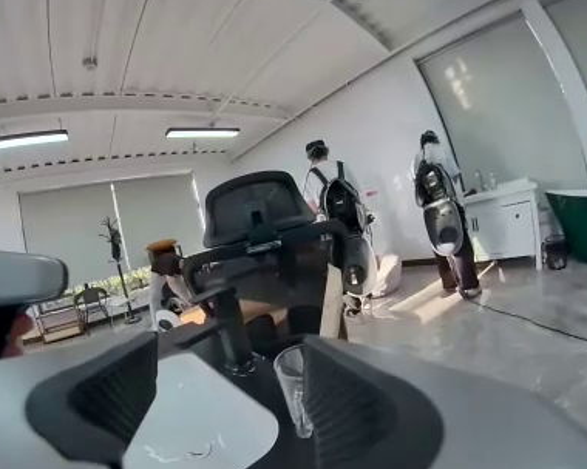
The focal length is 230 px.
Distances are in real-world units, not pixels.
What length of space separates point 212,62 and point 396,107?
2340 mm

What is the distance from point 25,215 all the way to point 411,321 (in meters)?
5.429

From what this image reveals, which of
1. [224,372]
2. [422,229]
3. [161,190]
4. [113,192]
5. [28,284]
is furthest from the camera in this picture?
[161,190]

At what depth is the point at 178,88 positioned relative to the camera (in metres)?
2.232

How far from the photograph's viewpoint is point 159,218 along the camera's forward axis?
12.776 ft

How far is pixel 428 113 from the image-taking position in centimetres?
263.2

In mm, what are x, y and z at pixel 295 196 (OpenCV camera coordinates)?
(9, -113, 704)

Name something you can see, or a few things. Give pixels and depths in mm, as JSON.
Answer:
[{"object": "cup", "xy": [291, 389], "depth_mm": 262}]

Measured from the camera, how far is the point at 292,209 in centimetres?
69.4

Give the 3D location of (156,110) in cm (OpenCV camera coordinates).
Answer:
(-153.2, -148.0, 219.2)

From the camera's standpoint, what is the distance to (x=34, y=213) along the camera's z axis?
2364 mm

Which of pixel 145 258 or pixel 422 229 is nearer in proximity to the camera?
pixel 422 229

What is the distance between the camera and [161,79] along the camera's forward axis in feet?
6.369

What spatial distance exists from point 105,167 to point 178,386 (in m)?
4.420

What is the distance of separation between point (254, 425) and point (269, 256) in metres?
0.416

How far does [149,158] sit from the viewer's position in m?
3.747

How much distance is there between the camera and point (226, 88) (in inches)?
102.85

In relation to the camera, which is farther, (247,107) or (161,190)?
(161,190)
